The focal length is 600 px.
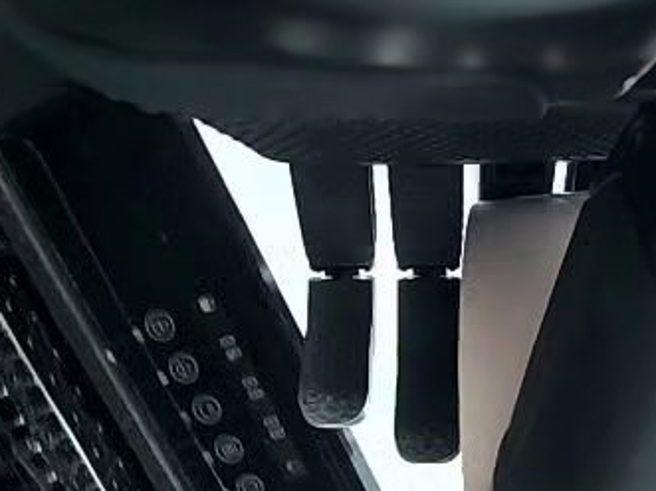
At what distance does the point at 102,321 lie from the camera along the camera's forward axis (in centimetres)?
37.8

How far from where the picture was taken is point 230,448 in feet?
1.217

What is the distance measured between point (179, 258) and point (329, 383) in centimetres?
22.4

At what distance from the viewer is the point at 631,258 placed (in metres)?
0.059

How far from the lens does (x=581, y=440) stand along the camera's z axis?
65 mm

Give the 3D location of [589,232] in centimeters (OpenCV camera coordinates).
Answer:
(3.1, -0.2, 6.7)

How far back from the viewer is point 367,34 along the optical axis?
5.3 cm

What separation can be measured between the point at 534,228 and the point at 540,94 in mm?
46

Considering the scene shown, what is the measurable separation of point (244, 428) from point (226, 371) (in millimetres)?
36

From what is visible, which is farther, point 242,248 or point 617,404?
point 242,248

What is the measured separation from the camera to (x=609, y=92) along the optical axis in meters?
0.057

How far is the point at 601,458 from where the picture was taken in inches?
2.43

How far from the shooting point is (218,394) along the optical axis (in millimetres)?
366

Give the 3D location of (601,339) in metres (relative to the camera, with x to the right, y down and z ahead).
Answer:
(0.031, 0.011, 0.063)

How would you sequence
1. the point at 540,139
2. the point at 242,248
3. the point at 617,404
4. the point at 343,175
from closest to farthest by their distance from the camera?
1. the point at 617,404
2. the point at 540,139
3. the point at 343,175
4. the point at 242,248

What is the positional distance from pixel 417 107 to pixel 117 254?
32.6cm

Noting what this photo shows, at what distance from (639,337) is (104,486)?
41.3cm

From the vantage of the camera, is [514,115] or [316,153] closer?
[514,115]

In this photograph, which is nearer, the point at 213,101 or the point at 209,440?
the point at 213,101

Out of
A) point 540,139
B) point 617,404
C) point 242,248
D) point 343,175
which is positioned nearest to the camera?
point 617,404

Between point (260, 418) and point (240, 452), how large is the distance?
2.6 cm

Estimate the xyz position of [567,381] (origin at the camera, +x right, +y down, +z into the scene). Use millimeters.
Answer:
(29, 17, 68)

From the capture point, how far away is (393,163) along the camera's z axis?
0.104 metres
